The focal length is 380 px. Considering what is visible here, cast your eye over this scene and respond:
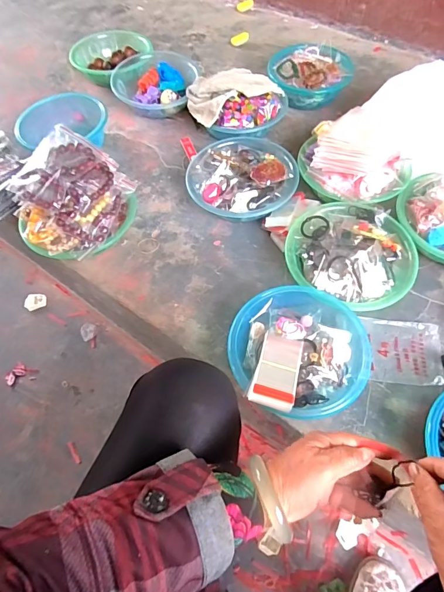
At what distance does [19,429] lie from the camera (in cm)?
81.4

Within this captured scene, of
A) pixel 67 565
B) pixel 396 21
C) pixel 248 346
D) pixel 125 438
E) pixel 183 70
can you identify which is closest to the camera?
pixel 67 565

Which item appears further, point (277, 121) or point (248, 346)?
point (277, 121)

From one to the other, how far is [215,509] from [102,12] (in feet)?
5.580

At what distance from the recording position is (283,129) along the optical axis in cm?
100.9

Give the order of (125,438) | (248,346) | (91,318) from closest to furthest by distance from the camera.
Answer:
(125,438)
(248,346)
(91,318)

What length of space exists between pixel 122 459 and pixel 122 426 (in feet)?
0.127

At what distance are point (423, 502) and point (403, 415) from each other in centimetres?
34.5

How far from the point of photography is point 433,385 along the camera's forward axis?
649 mm

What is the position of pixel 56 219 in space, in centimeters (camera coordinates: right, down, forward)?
(-30.8, -14.2, 71.5)

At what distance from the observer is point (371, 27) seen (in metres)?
1.225

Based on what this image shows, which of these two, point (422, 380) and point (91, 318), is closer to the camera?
point (422, 380)

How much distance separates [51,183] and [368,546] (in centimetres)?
86.3

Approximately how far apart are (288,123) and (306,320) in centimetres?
60.6

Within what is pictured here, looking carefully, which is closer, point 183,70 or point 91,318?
point 91,318

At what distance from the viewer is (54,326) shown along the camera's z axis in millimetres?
943

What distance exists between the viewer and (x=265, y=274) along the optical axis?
0.789m

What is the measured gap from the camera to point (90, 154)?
0.725 meters

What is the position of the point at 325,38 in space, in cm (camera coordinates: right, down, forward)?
(34.9, -86.2, 128.7)

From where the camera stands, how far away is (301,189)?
868 millimetres

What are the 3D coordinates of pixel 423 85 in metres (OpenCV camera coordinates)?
(0.497, -0.518, 0.944)

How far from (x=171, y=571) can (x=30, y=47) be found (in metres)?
1.495

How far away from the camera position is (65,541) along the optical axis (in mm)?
279
